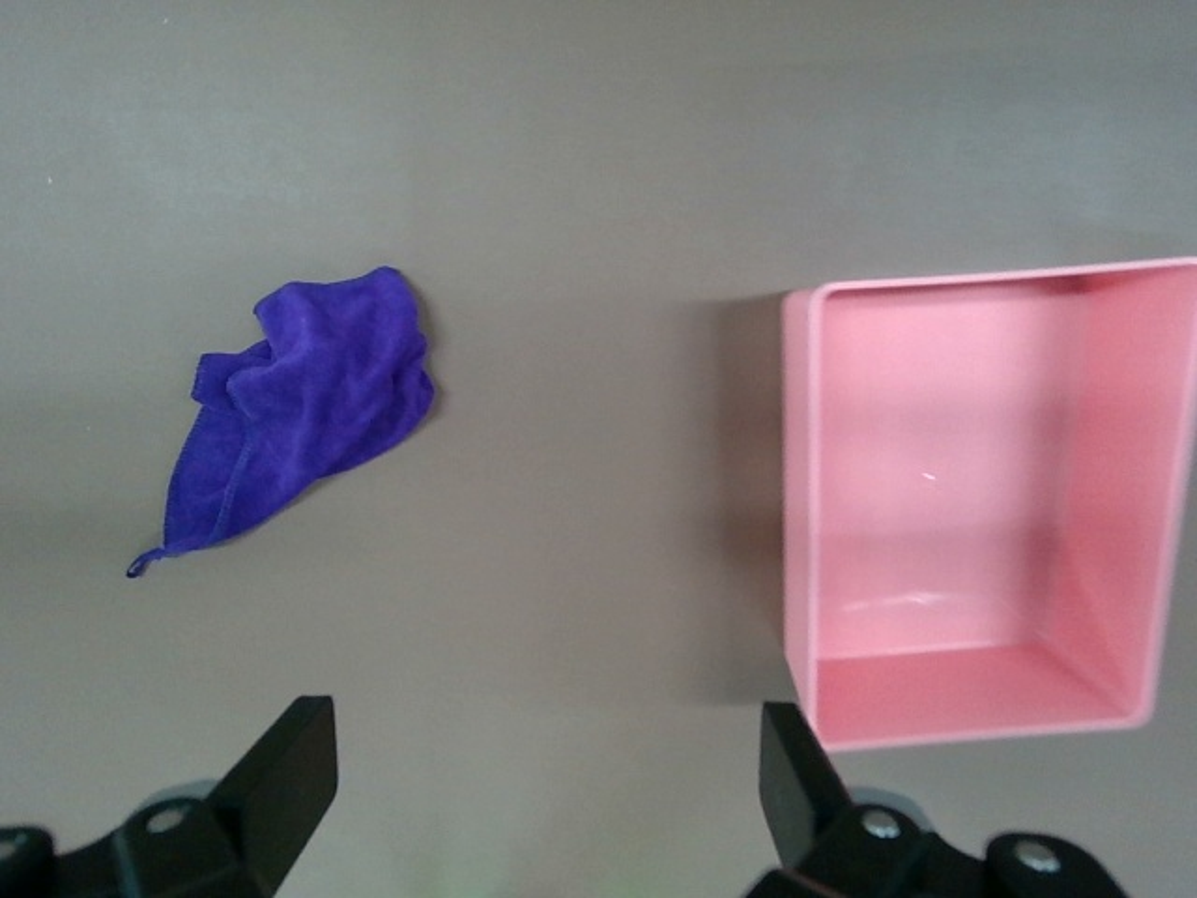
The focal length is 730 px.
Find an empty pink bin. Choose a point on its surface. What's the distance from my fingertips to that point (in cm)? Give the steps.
Where the fingertips would meet: pixel (555, 715), depth: about 16.4 cm
Empty pink bin: pixel (805, 506), depth: about 48.3 cm
Ahead = object depth - fingertip depth = 48.3 - 16.4 = 31.9 cm
Right of the fingertips: about 14.6 cm
Down from the fingertips: about -2.4 cm
Distance = sqrt(ahead^2 + right^2 + down^2) = sqrt(31.9^2 + 14.6^2 + (-2.4)^2) = 35.2 cm
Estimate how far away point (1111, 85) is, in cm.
49.1
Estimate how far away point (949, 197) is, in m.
0.507
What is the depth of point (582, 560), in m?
0.571
